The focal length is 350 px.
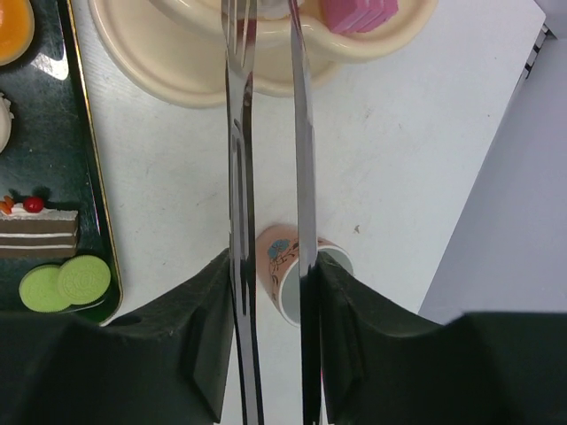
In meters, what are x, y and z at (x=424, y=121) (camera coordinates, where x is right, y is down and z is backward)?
(0.187, -0.117, -0.453)

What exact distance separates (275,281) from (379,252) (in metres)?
0.226

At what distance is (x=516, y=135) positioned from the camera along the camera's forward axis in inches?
21.51

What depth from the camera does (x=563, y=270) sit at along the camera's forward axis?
0.445 metres

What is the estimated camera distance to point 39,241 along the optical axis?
27.5cm

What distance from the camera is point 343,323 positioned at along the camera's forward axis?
3.17 inches

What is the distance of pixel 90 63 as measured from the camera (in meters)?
0.282

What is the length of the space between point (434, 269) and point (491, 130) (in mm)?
225

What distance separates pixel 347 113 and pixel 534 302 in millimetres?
357

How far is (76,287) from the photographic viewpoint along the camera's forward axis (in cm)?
30.3

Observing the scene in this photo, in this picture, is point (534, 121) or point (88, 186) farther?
point (534, 121)

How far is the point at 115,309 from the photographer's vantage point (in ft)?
1.051

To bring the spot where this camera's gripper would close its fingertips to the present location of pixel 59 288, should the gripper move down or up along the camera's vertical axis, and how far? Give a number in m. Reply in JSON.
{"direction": "down", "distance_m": 0.047}

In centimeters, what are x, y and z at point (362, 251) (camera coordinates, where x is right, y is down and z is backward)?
(10.8, 5.3, -46.5)

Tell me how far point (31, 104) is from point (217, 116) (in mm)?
150

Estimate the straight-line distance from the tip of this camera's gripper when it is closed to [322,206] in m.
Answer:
0.274

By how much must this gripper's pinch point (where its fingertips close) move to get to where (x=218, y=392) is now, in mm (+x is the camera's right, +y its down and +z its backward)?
(-16, 35, 47)

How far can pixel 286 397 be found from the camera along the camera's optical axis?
1.562 feet

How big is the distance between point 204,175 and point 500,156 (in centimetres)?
48.1

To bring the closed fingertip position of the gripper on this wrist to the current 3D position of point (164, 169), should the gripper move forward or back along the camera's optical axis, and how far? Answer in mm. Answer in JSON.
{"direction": "forward", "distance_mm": 180}

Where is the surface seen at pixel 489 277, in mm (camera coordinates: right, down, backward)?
(312, 100, -519)

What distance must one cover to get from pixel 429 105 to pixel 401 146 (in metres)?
0.065

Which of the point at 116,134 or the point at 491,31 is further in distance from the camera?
the point at 491,31

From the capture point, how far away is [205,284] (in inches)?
3.89

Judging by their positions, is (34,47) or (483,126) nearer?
(34,47)

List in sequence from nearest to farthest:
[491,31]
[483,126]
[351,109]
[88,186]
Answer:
[88,186]
[351,109]
[491,31]
[483,126]

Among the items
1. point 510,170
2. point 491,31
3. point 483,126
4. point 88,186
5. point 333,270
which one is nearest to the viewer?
point 333,270
